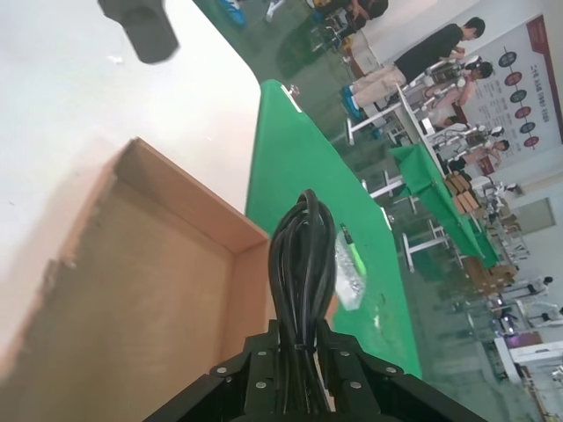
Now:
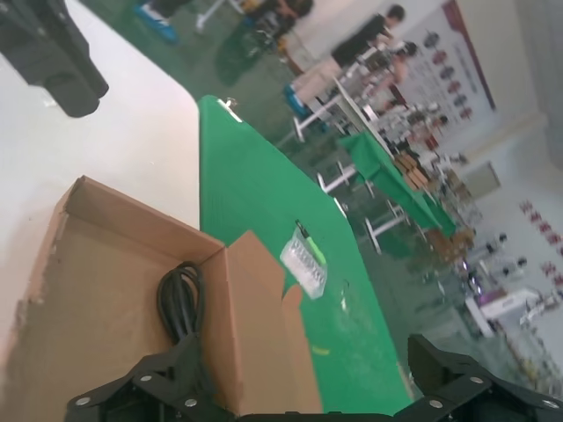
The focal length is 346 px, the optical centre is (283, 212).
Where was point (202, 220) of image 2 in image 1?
[249, 206]
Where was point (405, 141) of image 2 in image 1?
[460, 161]
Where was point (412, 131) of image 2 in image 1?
[468, 152]
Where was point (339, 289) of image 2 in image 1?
[374, 304]
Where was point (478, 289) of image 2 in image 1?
[511, 329]
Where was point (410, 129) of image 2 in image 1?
[467, 150]
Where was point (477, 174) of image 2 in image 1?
[531, 208]
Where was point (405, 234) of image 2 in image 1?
[441, 257]
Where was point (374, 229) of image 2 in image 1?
[410, 246]
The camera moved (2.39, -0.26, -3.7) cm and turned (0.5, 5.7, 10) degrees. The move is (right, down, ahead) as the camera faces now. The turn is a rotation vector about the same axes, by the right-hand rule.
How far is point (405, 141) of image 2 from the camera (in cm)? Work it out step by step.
Match in image 1: (460, 161)
Lens distortion: small
With the camera's turn undone = (460, 161) rotated by (-0.5, -5.7, -10) degrees = (408, 140)
Parallax in x = 408 - 405 = 3 px, too small to triangulate
Depth by eye ≈ 513.7 cm
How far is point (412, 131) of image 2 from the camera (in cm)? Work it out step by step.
Match in image 1: (468, 152)
Lens distortion: small
With the camera's turn undone = (468, 152) rotated by (-0.5, -5.7, -10) degrees = (414, 131)
Parallax in x = 414 - 412 = 2 px, too small to triangulate
Depth by eye ≈ 522.3 cm
